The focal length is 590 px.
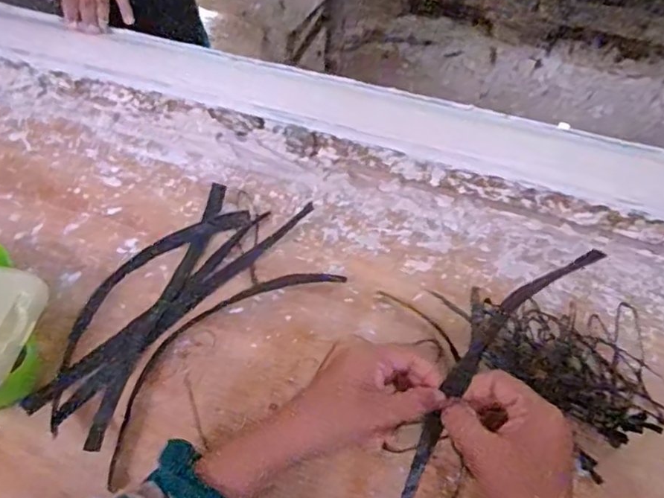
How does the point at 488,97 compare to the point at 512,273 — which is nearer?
the point at 512,273

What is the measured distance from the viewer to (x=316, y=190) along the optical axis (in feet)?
2.169

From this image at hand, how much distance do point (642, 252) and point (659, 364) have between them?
0.129 m

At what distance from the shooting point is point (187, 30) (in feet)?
3.608

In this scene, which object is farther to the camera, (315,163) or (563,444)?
(315,163)

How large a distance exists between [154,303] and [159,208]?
0.422 feet

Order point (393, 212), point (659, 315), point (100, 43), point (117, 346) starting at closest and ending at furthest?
point (117, 346) → point (659, 315) → point (393, 212) → point (100, 43)

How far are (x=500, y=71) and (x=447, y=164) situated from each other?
6.040 ft

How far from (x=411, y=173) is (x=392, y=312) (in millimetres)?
190

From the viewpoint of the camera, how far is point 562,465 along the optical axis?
0.370 metres

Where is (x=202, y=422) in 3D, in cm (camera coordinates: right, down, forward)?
(-10.7, 14.3, 46.8)

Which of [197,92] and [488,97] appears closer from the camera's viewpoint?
[197,92]

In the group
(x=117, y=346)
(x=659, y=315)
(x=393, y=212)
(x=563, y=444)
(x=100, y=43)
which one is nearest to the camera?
(x=563, y=444)

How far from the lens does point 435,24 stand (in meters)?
2.354

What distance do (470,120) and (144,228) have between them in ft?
1.251

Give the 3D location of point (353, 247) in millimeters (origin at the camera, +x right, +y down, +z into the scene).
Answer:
(21, -1, 609)

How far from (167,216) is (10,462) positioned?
0.940ft

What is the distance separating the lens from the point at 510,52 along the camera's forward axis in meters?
2.297

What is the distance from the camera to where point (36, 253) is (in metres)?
0.575

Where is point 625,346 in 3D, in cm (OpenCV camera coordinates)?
(25.4, 8.7, 54.0)

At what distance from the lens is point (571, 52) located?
7.462 ft

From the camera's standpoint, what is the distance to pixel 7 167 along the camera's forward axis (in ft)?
2.162

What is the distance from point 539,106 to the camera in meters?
2.329
